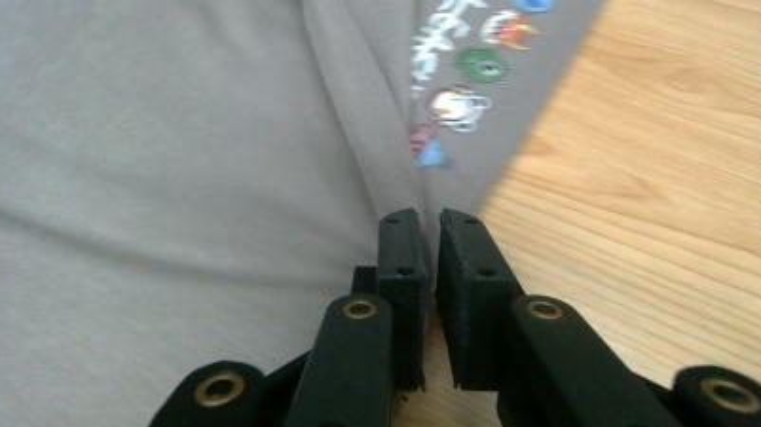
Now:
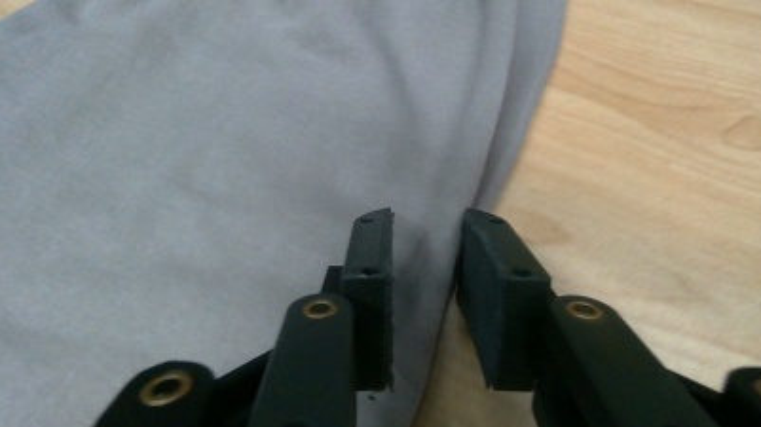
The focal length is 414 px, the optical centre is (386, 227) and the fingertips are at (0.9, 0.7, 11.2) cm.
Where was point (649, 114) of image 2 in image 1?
[613, 63]
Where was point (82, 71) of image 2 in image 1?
out of view
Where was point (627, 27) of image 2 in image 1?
out of view
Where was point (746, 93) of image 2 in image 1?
[686, 52]
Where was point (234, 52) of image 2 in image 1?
out of view
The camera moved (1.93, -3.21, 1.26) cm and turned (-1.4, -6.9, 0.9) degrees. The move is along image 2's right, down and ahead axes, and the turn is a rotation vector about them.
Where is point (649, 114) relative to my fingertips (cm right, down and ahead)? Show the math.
Match in image 1: (613, 63)
Lens distortion: small
With the camera's turn undone = (613, 63) rotated by (1.4, 6.9, -0.9) degrees = (683, 33)
Parallax in y = 33 - 114 = -81 px
Pixels from centre = 33 - 227 = -194 px
Depth = (focal length * move down - pixels from centre * move ahead) / parallax = (414 * (-3.21) - (-194) * 1.26) / (-81) = (-1328.94 - (-244.44)) / (-81) = -1084.5 / (-81) = 13.4 cm
Right of the camera = (x - centre x) * depth / focal length = (649 - 386) * 13.4 / 414 = 8.5 cm
Down from the camera = (y - centre y) * depth / focal length = (114 - 227) * 13.4 / 414 = -3.7 cm
From the fingertips = (right, down, depth) - fingertips = (8.5, -3.7, 13.4) - (0.9, 0.7, 11.2) = (7.6, -4.4, 2.2) cm
Would closing now pinch that exact spot? no
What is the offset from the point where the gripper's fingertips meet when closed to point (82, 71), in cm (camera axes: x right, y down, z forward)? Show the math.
Match in image 1: out of view, so can't triangulate
Estimated depth ~ 14.9 cm
Right of the camera ~ -11.1 cm
Down from the camera ~ -5.7 cm
From the fingertips = (right, down, depth) - fingertips = (-11.1, -5.7, 14.9) - (0.9, 0.7, 11.2) = (-12.0, -6.4, 3.7) cm
Would closing now pinch that exact spot? no
